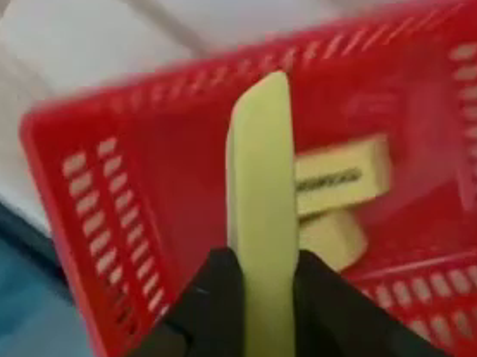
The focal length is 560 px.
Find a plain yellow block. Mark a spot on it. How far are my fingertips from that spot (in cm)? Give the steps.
Where the fingertips would meet: at (265, 274), depth ≈ 10.9 cm
Plain yellow block: at (341, 173), depth ≈ 19.4 cm
Forward = object depth - fingertip depth = 19.4 - 10.9 = 8.5 cm
Right of the fingertips ≈ 3.5 cm
Down from the fingertips ≈ -2.0 cm
Straight-line distance = √(forward² + right² + down²) = √(8.5² + 3.5² + (-2.0)²) = 9.4 cm
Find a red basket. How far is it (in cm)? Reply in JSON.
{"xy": [438, 73], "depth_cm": 19.9}
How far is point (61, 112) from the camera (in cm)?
15.9
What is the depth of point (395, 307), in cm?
20.0
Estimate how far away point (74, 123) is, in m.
0.173
